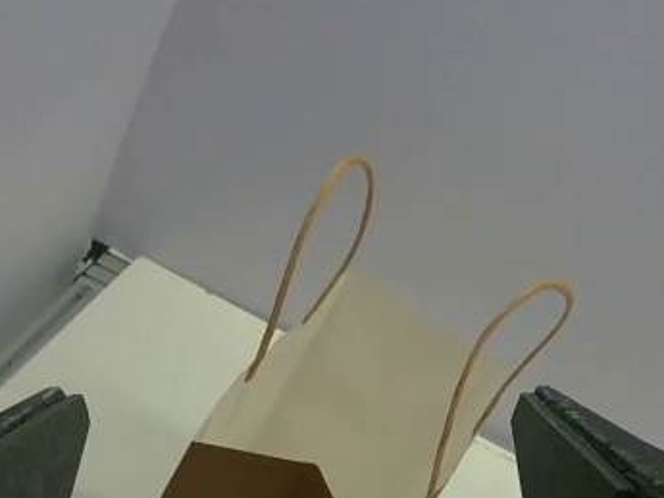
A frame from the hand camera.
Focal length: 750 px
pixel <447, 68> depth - 0.727 m
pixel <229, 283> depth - 0.864 m
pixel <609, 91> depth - 0.708 m
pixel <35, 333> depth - 0.710 m
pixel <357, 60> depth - 0.741 m
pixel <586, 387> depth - 0.833 m
